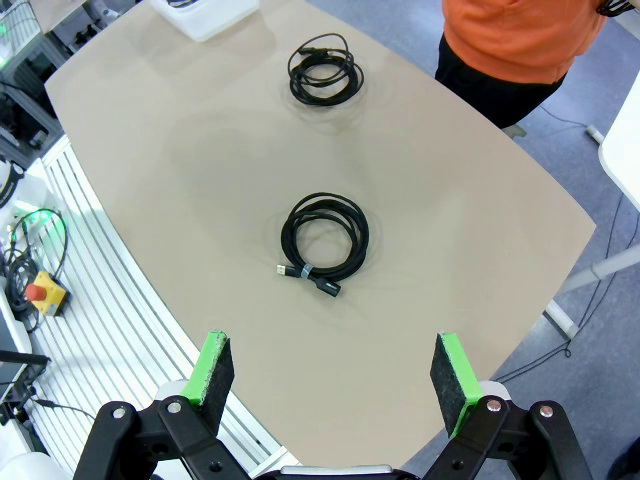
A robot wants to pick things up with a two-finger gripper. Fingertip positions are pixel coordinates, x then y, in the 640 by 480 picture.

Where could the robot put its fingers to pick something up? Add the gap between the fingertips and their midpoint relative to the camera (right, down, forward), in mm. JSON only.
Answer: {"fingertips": [[342, 238], [374, 229]], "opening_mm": 48, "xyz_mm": [53, -20, 521]}

